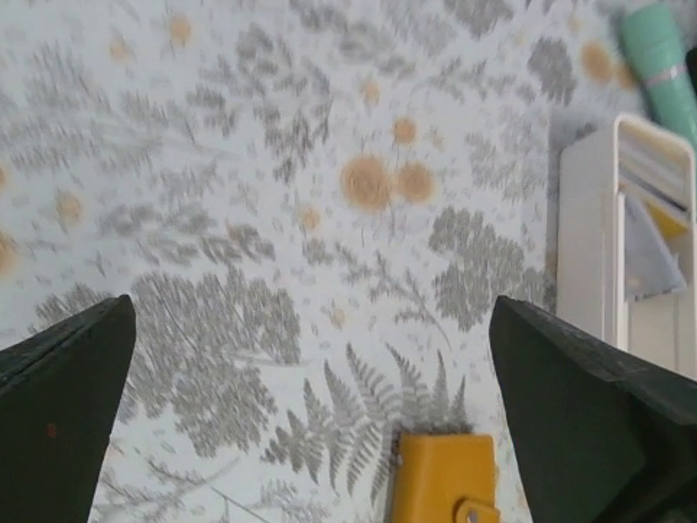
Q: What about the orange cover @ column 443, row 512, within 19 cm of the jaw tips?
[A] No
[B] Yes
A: [A]
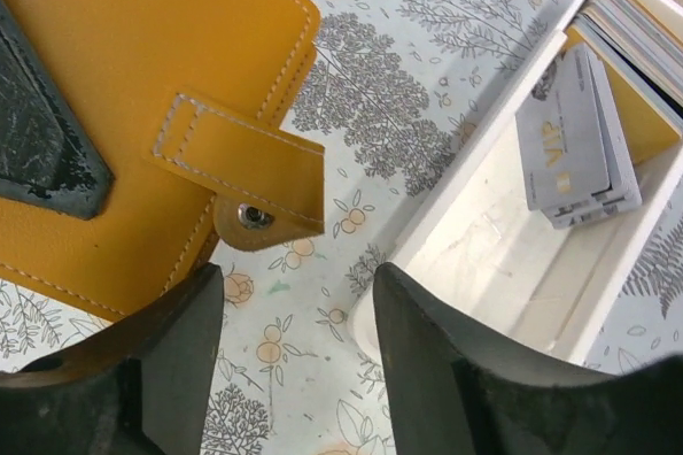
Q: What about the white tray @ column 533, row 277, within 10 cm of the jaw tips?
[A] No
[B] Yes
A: [A]
